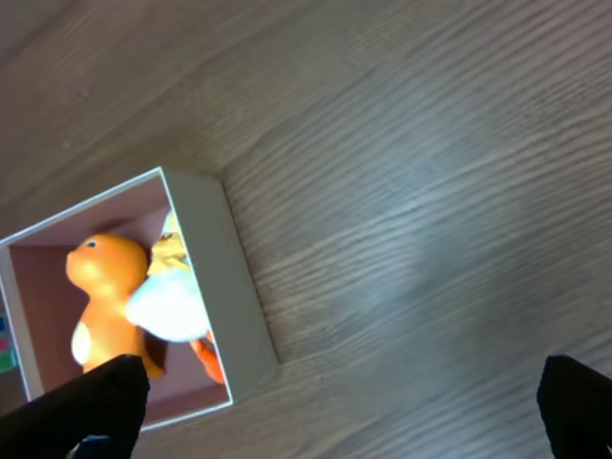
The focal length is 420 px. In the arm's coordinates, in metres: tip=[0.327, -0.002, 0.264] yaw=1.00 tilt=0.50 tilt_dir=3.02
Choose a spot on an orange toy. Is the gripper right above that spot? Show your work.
Orange toy: pixel (106, 265)
Going straight down, the gripper lands at: (411, 273)
Error right in the image ≈ -0.271 m
Error up in the image ≈ 0.005 m
Image right, in the arm's axes = (cos(yaw), sin(yaw)) = (cos(1.00), sin(1.00)) = (0.540, 0.841)
Image up, in the arm's axes = (-sin(yaw), cos(yaw)) = (-0.841, 0.540)
Move = error right × image right + error up × image up = -0.271 × (0.540, 0.841) + 0.005 × (-0.841, 0.540) = (-0.151, -0.225) m
Target = tip + move = (0.327, -0.002) + (-0.151, -0.225) = (0.176, -0.227) m
Distance to move = √((-0.151)² + (-0.225)²) = 0.271 m
Lined up (within 0.02 m)? 0.271 ≥ 0.02, so no
